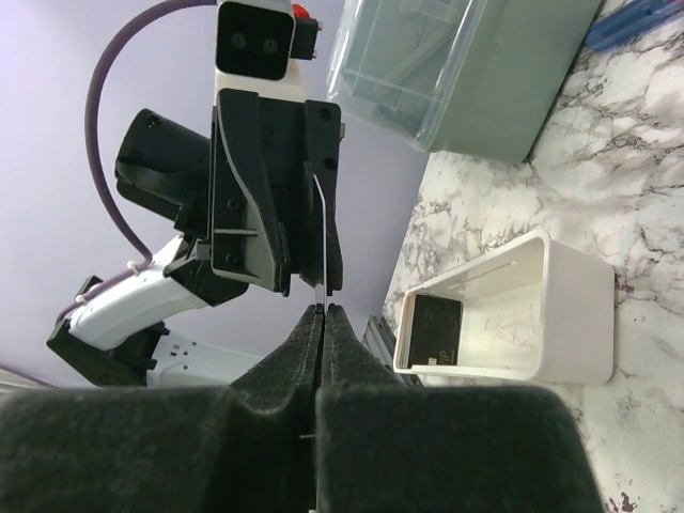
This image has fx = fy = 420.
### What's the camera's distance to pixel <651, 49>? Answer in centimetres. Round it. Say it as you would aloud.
thirty centimetres

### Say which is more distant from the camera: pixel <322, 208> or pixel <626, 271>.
pixel <626, 271>

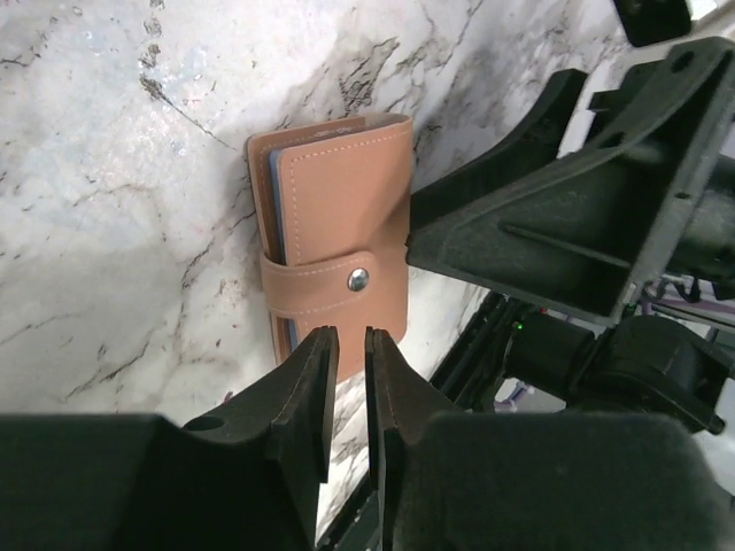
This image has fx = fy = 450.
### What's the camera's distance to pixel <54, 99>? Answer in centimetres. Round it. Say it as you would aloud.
eleven centimetres

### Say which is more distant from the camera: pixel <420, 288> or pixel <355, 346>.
pixel <420, 288>

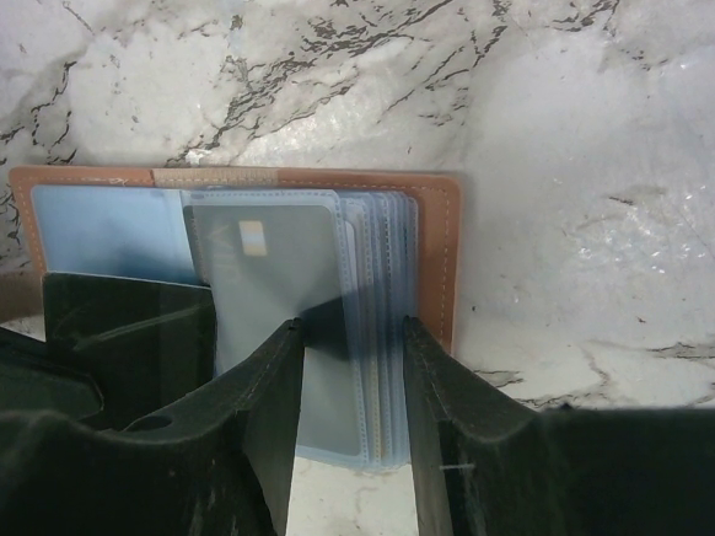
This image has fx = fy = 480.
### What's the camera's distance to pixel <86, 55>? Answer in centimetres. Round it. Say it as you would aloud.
sixteen centimetres

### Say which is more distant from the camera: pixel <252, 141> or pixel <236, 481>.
pixel <252, 141>

